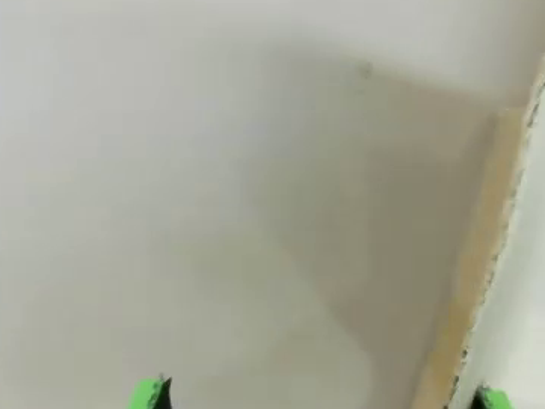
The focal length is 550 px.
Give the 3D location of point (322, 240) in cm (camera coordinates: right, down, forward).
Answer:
(2.8, 2.0, 30.4)

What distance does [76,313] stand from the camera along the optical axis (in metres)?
0.315

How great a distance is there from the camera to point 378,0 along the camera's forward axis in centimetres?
28.1

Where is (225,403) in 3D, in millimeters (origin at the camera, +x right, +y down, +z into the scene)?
(-30, 123, 323)

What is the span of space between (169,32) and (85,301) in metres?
0.164

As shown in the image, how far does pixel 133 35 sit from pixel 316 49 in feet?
0.328

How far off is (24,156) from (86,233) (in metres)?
0.060

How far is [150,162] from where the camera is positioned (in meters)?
0.299

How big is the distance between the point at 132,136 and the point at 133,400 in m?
0.198

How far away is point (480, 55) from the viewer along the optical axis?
0.283 metres

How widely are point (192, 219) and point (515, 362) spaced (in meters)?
0.217

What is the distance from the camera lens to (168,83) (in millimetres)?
292

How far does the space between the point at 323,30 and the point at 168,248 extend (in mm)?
148

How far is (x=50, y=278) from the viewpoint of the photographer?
0.312 m

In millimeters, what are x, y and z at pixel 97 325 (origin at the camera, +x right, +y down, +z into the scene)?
(-107, 72, 316)

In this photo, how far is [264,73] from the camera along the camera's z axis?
0.950 ft

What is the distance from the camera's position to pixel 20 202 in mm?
305

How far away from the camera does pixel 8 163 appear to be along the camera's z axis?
11.87 inches
